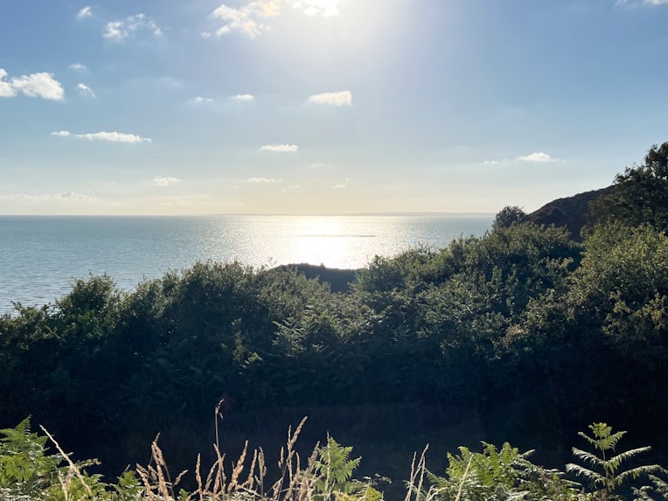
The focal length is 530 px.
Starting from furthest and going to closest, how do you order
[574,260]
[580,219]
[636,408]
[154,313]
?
[580,219]
[574,260]
[154,313]
[636,408]

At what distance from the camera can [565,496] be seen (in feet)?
14.1

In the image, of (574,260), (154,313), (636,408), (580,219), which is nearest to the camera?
(636,408)

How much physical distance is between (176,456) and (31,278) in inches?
2198

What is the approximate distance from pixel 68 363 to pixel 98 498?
931 cm

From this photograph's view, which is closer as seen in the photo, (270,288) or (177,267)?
(270,288)

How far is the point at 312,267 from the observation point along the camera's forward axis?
34.3m

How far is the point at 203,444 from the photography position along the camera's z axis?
11756mm

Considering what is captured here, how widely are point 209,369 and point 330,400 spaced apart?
2.92 m

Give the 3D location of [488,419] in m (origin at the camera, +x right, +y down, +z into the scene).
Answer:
(3.49, 3.82, 11.91)

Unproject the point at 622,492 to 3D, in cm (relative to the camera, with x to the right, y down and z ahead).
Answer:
(510, 430, 932)

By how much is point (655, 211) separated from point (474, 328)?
1449cm

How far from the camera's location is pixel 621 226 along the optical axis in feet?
66.1

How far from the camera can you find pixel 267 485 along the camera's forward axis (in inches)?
421

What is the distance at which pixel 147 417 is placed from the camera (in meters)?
12.0

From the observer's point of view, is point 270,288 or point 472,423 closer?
point 472,423

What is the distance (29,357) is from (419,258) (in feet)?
38.9

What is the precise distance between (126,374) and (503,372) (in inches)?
350

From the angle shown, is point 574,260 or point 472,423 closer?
point 472,423

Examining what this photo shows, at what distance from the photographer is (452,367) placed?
12.1 m

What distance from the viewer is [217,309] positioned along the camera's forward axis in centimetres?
1367

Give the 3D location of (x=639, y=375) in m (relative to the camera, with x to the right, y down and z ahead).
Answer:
(6.43, 2.64, 11.08)

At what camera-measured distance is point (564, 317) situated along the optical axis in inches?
468
